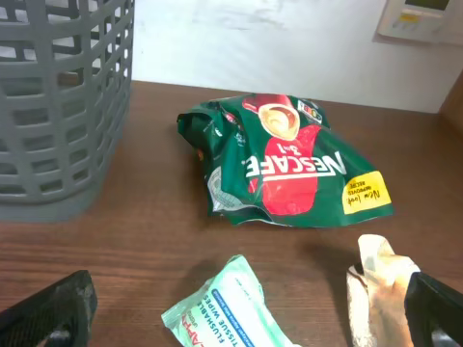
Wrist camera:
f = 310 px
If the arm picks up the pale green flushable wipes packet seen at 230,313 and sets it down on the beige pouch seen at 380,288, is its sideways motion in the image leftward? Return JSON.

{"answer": "no"}

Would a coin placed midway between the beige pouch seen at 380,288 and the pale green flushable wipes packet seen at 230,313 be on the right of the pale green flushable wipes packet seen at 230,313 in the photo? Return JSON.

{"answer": "yes"}

